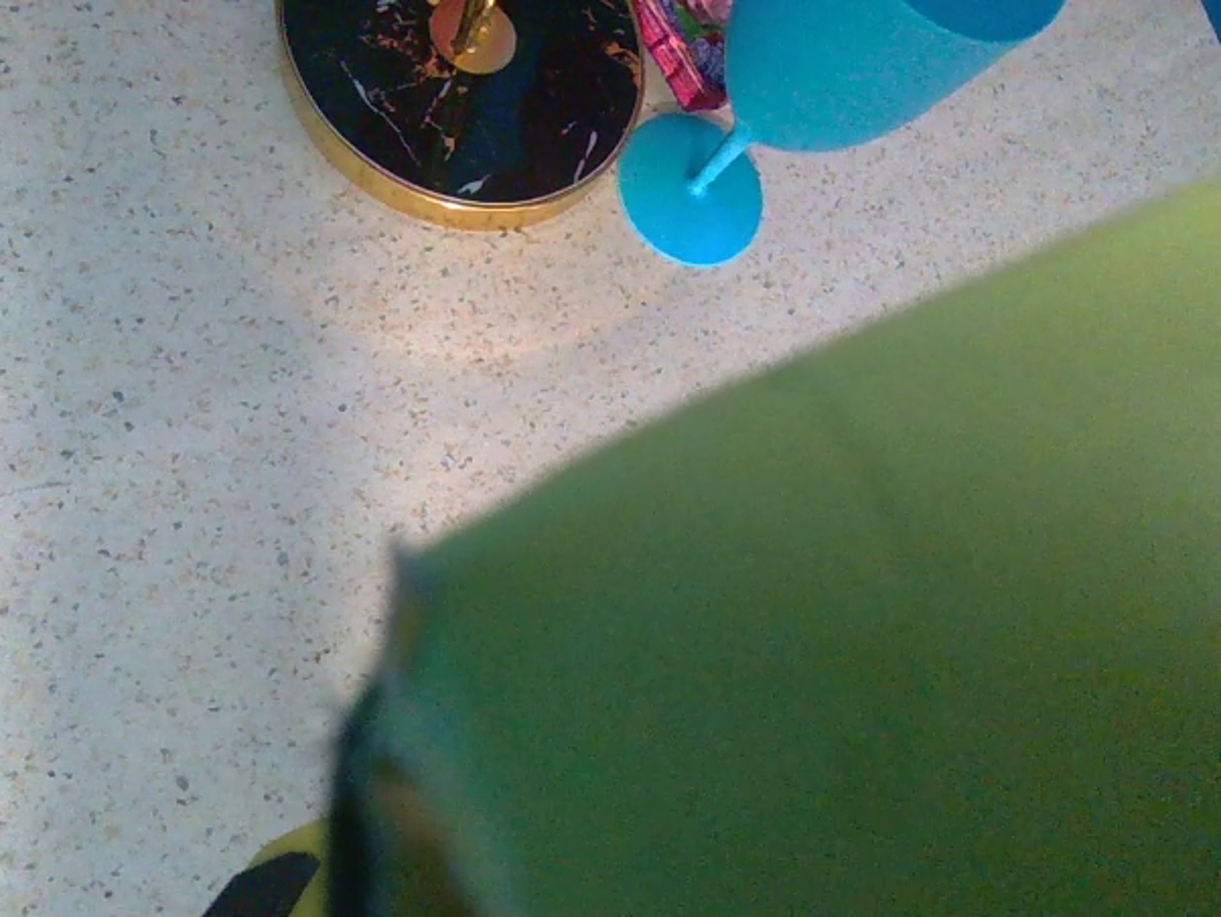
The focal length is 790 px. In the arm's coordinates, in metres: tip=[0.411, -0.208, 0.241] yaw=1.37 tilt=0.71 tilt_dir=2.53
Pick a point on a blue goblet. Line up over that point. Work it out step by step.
Blue goblet: pixel (826, 76)
Going straight down, the gripper lands at: (394, 665)
Error right in the picture ≈ 0.107 m
Error up in the picture ≈ 0.181 m
Picture right, in the arm's axes = (cos(yaw), sin(yaw)) = (cos(1.37), sin(1.37)) = (0.199, 0.980)
Picture up, in the arm's axes = (-sin(yaw), cos(yaw)) = (-0.980, 0.199)
Move = error right * picture right + error up * picture up = 0.107 * (0.199, 0.980) + 0.181 * (-0.980, 0.199) = (-0.156, 0.141) m
Goal = tip + move = (0.411, -0.208) + (-0.156, 0.141) = (0.255, -0.067) m
Length of the move = sqrt((-0.156)^2 + 0.141^2) = 0.210 m
Already lined up (within 0.02 m)? 0.210 >= 0.02, so no
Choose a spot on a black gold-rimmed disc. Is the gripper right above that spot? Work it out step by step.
Black gold-rimmed disc: pixel (465, 151)
Going straight down, the gripper lands at: (394, 665)
Error right in the picture ≈ 0.017 m
Error up in the picture ≈ 0.204 m
Picture right, in the arm's axes = (cos(yaw), sin(yaw)) = (cos(1.37), sin(1.37)) = (0.199, 0.980)
Picture up, in the arm's axes = (-sin(yaw), cos(yaw)) = (-0.980, 0.199)
Move = error right * picture right + error up * picture up = 0.017 * (0.199, 0.980) + 0.204 * (-0.980, 0.199) = (-0.197, 0.057) m
Goal = tip + move = (0.411, -0.208) + (-0.197, 0.057) = (0.214, -0.151) m
Length of the move = sqrt((-0.197)^2 + 0.057^2) = 0.205 m
Lined up (within 0.02 m)? 0.205 >= 0.02, so no
